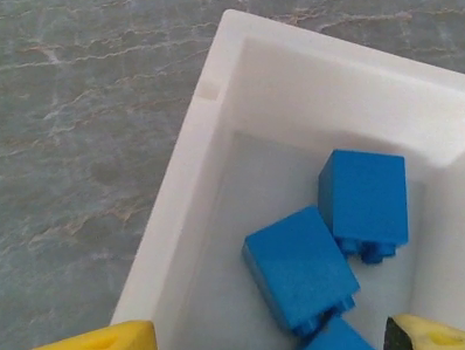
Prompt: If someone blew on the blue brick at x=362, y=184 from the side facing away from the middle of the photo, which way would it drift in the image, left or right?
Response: left

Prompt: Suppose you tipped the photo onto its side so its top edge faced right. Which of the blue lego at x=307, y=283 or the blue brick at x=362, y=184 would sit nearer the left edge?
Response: the blue lego

